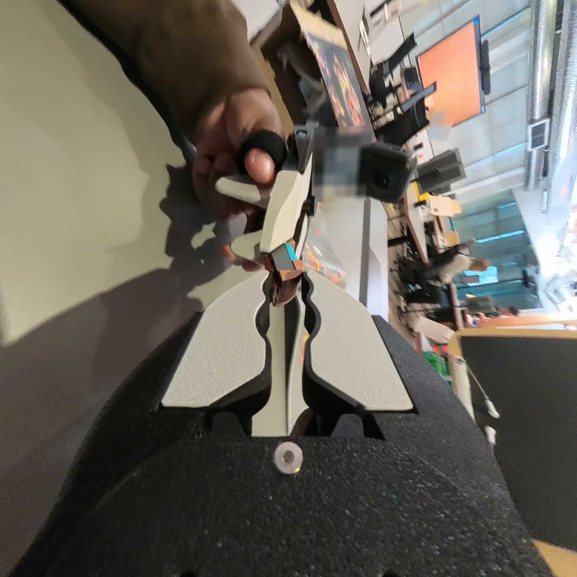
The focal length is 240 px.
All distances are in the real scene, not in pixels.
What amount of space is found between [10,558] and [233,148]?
284 millimetres

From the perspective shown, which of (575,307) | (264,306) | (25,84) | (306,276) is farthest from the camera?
(575,307)

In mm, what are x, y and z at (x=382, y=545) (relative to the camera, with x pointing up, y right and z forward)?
(-42, 15, 40)

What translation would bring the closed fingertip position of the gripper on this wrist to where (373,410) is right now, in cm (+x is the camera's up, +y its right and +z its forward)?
(-4.0, 2.3, -8.1)

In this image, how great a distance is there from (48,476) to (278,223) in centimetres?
19.0

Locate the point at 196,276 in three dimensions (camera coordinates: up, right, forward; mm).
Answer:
(11, -87, 229)

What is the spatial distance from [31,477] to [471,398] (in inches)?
21.66

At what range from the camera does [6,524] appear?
121 mm

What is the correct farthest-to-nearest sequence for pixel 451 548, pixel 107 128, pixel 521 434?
pixel 521 434, pixel 107 128, pixel 451 548

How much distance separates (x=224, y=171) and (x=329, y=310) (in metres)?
0.157

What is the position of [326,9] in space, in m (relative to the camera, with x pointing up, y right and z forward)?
(1.468, 0.201, 1.272)

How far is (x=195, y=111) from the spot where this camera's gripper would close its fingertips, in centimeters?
17.6

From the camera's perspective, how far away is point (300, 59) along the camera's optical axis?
39.6 centimetres

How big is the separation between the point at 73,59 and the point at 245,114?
13.1 cm

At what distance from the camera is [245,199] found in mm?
154

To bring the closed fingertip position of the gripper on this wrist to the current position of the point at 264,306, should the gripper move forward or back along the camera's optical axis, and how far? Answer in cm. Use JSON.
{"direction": "back", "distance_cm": 4.4}

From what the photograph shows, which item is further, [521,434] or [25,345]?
[521,434]

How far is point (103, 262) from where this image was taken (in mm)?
172

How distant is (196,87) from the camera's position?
198 mm

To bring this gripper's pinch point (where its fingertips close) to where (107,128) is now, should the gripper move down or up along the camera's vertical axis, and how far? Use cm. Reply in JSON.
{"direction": "up", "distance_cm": 11.7}

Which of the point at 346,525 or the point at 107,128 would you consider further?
the point at 107,128

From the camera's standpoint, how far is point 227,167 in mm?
195

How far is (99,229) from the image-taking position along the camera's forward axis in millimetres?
174

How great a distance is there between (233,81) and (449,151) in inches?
87.92

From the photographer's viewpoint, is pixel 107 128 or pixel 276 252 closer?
pixel 276 252

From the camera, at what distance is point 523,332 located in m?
0.443

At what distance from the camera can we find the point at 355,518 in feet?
0.139
